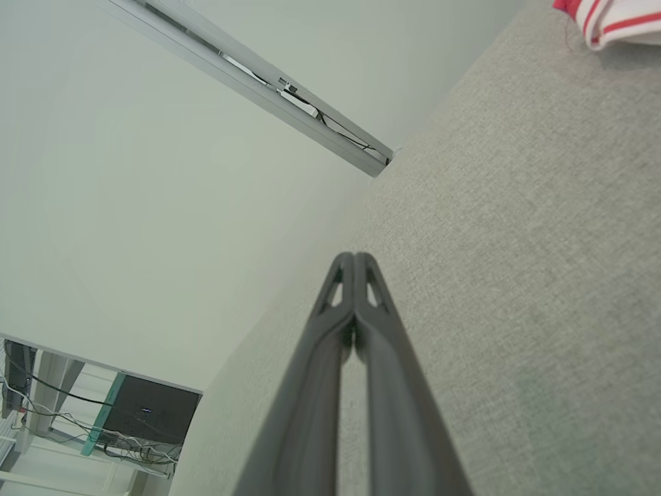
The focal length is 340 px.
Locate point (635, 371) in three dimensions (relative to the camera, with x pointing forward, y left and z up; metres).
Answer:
(0.107, -0.105, -0.043)

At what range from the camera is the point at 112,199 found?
0.742 metres

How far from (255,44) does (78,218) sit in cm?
53.9

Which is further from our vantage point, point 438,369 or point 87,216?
point 87,216

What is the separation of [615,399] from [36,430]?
6.055 ft

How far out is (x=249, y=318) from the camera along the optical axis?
96.2 cm

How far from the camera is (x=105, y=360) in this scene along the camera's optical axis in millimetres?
1038

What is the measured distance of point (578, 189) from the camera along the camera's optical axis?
153 mm

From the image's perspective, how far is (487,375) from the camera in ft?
0.506

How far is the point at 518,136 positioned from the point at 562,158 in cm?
4.3

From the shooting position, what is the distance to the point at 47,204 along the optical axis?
744mm

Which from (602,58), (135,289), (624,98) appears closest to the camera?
(624,98)

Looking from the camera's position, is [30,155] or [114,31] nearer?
[114,31]

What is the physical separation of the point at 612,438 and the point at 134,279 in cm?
95.9

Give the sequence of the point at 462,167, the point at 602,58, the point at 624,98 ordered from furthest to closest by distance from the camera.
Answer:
the point at 462,167, the point at 602,58, the point at 624,98

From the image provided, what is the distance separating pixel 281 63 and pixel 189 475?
0.675m

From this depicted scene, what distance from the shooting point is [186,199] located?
2.447 ft

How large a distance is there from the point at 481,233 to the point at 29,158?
85.1 centimetres

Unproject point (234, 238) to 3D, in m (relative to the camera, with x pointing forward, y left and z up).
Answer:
(0.806, 0.222, 0.022)

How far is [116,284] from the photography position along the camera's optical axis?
879 mm

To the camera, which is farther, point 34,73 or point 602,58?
point 34,73

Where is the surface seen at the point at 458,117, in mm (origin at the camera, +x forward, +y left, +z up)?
(288, -112, 115)

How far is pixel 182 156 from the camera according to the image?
2.268ft
